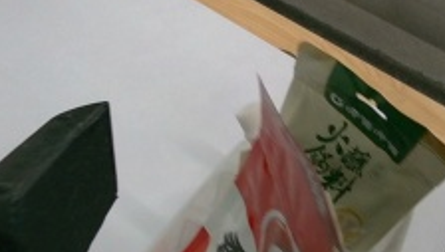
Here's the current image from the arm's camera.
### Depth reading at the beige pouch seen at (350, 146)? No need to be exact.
314 millimetres.

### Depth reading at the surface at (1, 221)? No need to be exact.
65 millimetres.

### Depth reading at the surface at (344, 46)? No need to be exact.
1510 millimetres.

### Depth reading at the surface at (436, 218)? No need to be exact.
412 millimetres.

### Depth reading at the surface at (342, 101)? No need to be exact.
302 millimetres.

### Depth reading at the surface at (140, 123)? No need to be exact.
436 millimetres.

